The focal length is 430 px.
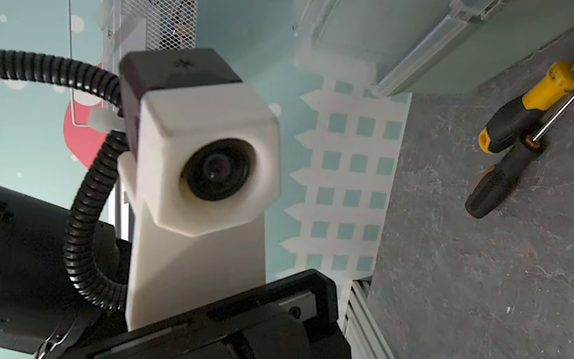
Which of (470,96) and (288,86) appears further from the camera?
(288,86)

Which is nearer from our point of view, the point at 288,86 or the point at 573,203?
the point at 573,203

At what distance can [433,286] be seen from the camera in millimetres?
539

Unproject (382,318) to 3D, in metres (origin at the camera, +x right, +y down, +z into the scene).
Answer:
(0.158, 0.211, 0.682)

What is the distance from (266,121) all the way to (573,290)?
1.101 ft

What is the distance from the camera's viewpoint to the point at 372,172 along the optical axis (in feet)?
2.48

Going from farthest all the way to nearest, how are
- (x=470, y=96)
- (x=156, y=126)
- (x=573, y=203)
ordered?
(x=470, y=96)
(x=573, y=203)
(x=156, y=126)

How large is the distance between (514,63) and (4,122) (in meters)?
0.67

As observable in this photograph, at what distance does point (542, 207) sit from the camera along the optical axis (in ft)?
1.22

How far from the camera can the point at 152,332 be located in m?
0.14

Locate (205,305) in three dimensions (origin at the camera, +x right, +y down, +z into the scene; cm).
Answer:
(-2.7, 4.0, 14.8)

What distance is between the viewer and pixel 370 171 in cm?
75.5

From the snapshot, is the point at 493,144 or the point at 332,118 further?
the point at 332,118

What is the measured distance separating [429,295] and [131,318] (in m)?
0.48

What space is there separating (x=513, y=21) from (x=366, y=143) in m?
0.41

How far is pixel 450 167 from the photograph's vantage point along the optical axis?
0.53 m

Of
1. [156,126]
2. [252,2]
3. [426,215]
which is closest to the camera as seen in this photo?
[156,126]

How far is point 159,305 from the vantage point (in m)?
0.15

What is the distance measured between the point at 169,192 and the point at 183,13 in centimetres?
42.8

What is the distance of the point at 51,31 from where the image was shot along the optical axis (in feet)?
2.03

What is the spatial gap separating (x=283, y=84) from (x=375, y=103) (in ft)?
0.52

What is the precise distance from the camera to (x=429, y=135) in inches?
23.22

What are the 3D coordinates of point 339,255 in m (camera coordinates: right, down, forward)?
(0.102, 0.134, 0.796)
